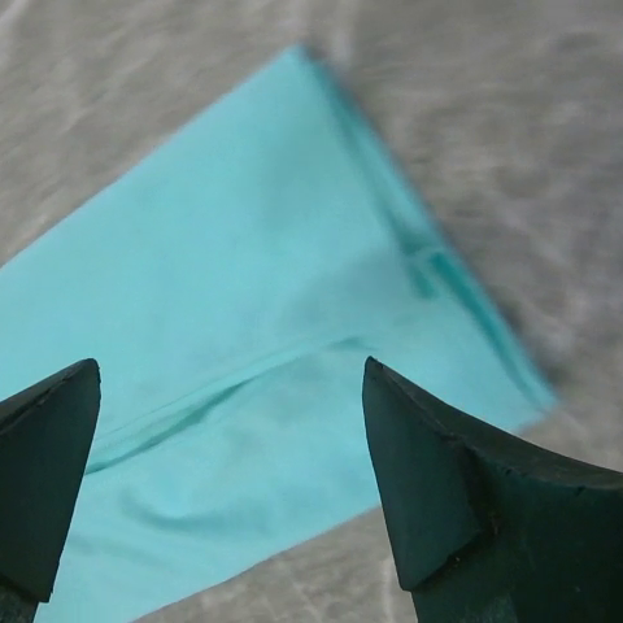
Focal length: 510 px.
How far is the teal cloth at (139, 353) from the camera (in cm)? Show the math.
Physical size ~ 22.5 cm
Opposite edges: (49, 232), (284, 548)
Size in pixels = sqrt((284 - 49)**2 + (548 - 232)**2) = 394 px
Distance = focal length * physical size / size in pixels = 510 * 22.5 / 394 = 29.1 cm
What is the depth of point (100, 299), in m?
0.292
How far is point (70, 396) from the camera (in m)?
0.124
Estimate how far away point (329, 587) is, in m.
0.285
